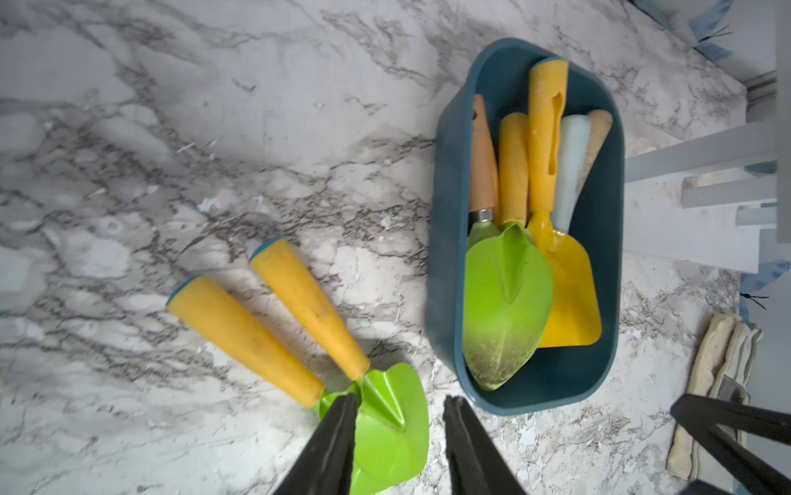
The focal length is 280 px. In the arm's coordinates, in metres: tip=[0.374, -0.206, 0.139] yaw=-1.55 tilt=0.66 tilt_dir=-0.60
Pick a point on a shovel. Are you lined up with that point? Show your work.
Shovel: at (575, 320)
Where the gripper would land, going straight down: (338, 342)
Error right in the image ~ 0.168 m
Error up in the image ~ 0.009 m
Image right, in the arm's axes = (cos(yaw), sin(yaw)) = (cos(-1.55), sin(-1.55)) = (0.021, -1.000)
Image up, in the arm's axes = (-sin(yaw), cos(yaw)) = (1.000, 0.021)
Move = error right * image right + error up * image up = 0.168 * (0.021, -1.000) + 0.009 * (1.000, 0.021) = (0.013, -0.168) m
New position = tip + move = (0.374, -0.206) + (0.013, -0.168) = (0.387, -0.374) m
Distance to move = sqrt(0.013**2 + (-0.168)**2) = 0.169 m
Lined up (within 0.02 m)? 0.169 >= 0.02, so no
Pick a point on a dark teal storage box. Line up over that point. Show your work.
Dark teal storage box: at (564, 373)
Where the gripper would land, going straight down: (338, 342)
Error right in the image ~ 0.179 m
Error up in the image ~ -0.036 m
Image right, in the arm's axes = (cos(yaw), sin(yaw)) = (cos(-1.55), sin(-1.55)) = (0.021, -1.000)
Image up, in the arm's axes = (-sin(yaw), cos(yaw)) = (1.000, 0.021)
Move = error right * image right + error up * image up = 0.179 * (0.021, -1.000) + (-0.036) * (1.000, 0.021) = (-0.032, -0.180) m
New position = tip + move = (0.374, -0.206) + (-0.032, -0.180) = (0.342, -0.386) m
Distance to move = sqrt((-0.032)**2 + (-0.180)**2) = 0.183 m
Lined up already (within 0.02 m)? 0.183 >= 0.02, so no
